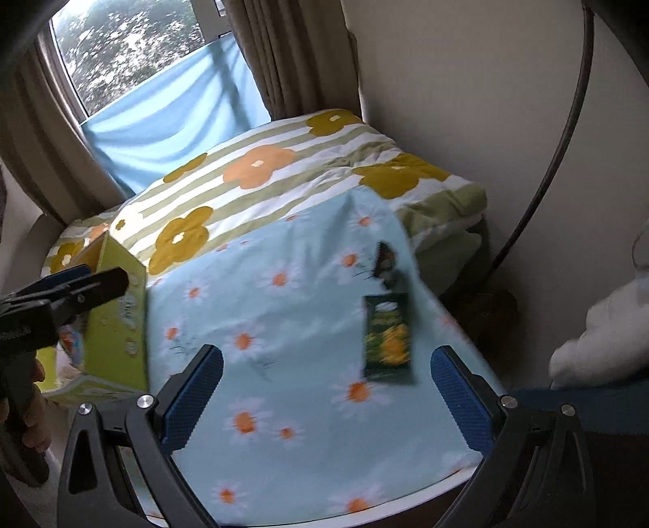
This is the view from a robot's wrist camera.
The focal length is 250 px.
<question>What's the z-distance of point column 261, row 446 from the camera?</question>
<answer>Point column 261, row 446 is at a depth of 0.192 meters.</answer>
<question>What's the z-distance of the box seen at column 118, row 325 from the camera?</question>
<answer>The box seen at column 118, row 325 is at a depth of 0.227 meters.</answer>
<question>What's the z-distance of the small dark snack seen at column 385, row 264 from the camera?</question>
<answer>The small dark snack seen at column 385, row 264 is at a depth of 0.269 meters.</answer>
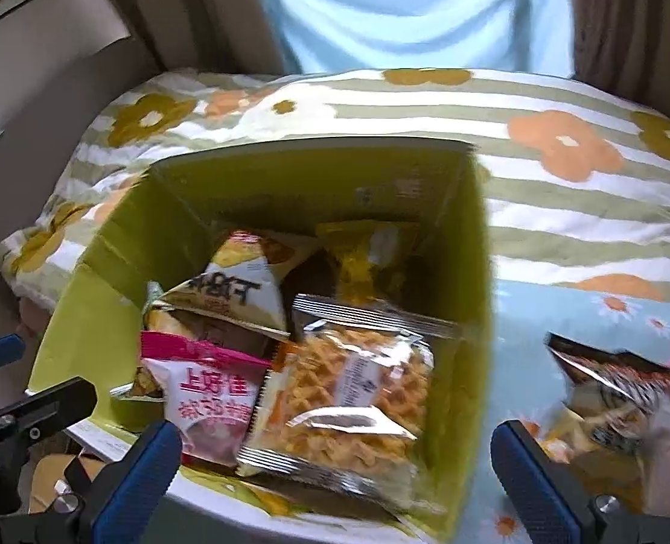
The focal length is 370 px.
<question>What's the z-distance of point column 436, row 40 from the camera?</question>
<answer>Point column 436, row 40 is at a depth of 0.995 meters.</answer>
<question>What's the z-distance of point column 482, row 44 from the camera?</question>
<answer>Point column 482, row 44 is at a depth of 0.960 meters.</answer>
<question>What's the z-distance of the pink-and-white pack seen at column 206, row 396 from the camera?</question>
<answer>The pink-and-white pack seen at column 206, row 396 is at a depth of 0.200 meters.</answer>
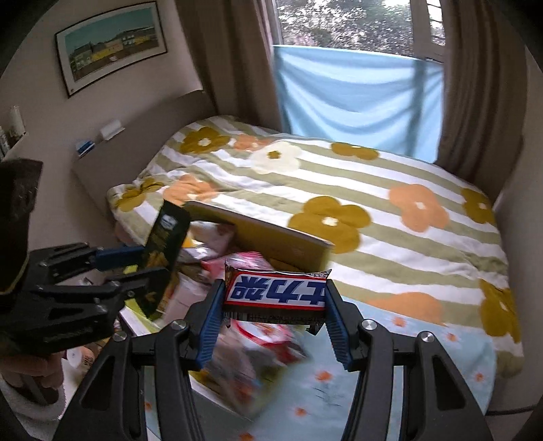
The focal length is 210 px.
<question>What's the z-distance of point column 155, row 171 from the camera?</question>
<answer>Point column 155, row 171 is at a depth of 0.890 meters.</answer>
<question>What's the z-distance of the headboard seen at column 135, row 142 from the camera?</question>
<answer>The headboard seen at column 135, row 142 is at a depth of 0.859 meters.</answer>
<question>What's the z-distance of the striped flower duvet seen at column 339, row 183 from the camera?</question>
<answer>The striped flower duvet seen at column 339, row 183 is at a depth of 0.727 meters.</answer>
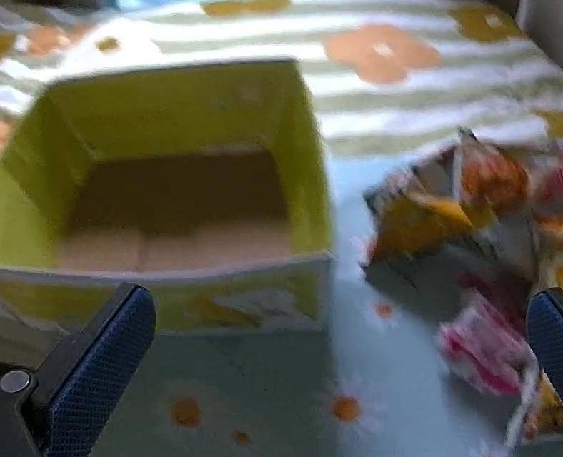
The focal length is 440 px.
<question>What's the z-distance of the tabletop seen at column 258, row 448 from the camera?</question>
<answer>The tabletop seen at column 258, row 448 is at a depth of 0.292 meters.</answer>
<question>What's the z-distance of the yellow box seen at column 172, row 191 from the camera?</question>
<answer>The yellow box seen at column 172, row 191 is at a depth of 0.443 meters.</answer>
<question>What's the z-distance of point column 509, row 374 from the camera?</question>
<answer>Point column 509, row 374 is at a depth of 0.275 meters.</answer>
